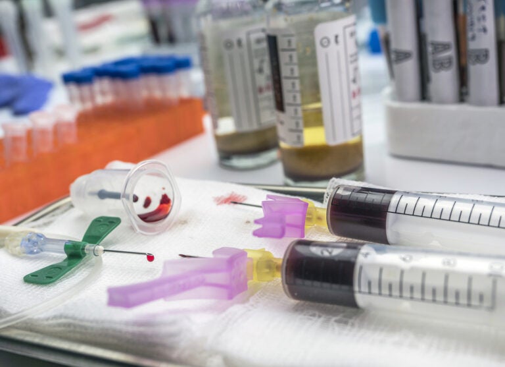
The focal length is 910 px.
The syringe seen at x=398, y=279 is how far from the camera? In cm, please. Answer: 28.6 centimetres.
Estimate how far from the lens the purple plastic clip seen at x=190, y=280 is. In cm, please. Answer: 29.8 centimetres.
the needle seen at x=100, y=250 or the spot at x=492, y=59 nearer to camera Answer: The needle seen at x=100, y=250.
